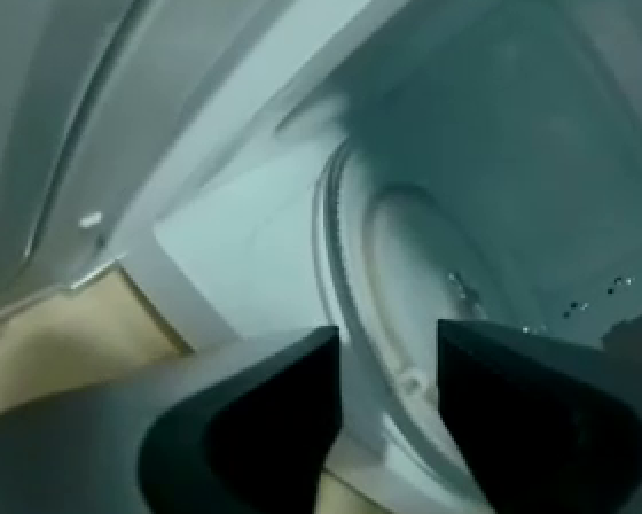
Of pixel (514, 35) and pixel (613, 304), the camera is farther from pixel (613, 304).
In this image, the depth of pixel (163, 214) is roughly 97 mm.
The estimated depth of pixel (182, 157) from the camera is 77 mm.
distance from pixel (182, 157) to pixel (214, 283) is roughly 42 mm
Seen from the camera, pixel (565, 138) lies at a depth of 225 mm.
